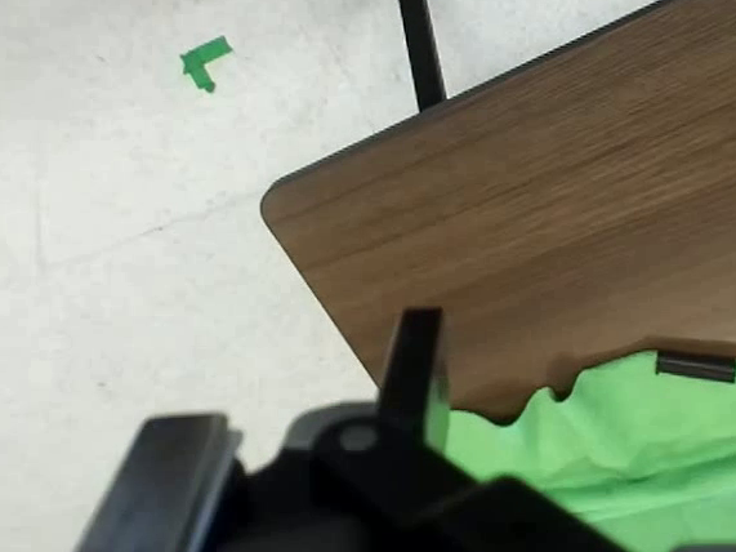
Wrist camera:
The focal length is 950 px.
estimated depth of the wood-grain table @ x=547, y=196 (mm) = 532
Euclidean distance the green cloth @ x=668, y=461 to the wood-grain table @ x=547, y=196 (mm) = 204
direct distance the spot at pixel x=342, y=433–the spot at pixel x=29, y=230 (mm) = 1497
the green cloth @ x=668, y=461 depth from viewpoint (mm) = 601
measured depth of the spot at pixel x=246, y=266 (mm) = 1472
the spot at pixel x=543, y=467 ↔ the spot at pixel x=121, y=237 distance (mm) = 1007
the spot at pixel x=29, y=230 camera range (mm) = 1531
